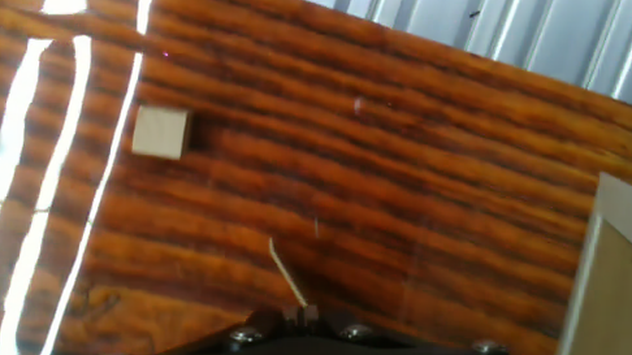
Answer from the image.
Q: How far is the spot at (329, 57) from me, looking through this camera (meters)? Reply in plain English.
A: The distance from the camera to the spot at (329, 57) is 0.377 meters.
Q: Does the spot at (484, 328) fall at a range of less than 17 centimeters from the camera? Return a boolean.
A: False
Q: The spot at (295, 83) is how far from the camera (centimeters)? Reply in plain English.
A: From where the picture was taken, the spot at (295, 83) is about 38.1 centimeters away.
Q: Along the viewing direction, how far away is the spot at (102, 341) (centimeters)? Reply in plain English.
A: The camera sees the spot at (102, 341) at a depth of 41.7 centimeters.
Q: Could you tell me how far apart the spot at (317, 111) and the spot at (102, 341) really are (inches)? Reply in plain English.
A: Going straight from the spot at (317, 111) to the spot at (102, 341) covers 8.7 inches.
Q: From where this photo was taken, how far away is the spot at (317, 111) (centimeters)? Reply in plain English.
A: The spot at (317, 111) appears at a camera distance of 38.3 centimeters.
